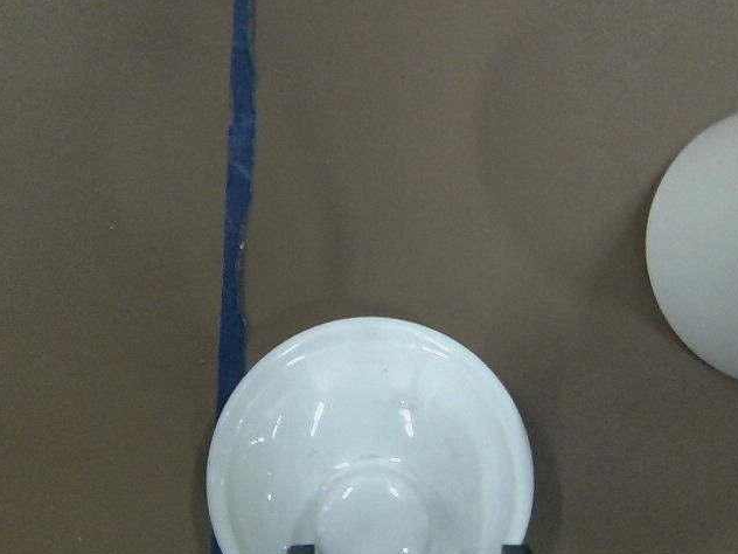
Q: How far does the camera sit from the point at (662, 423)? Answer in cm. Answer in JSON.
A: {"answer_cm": 19.3}
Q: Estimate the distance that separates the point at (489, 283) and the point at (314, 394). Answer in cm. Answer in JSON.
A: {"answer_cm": 7.2}
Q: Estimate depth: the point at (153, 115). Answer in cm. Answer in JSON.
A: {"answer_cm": 19.1}
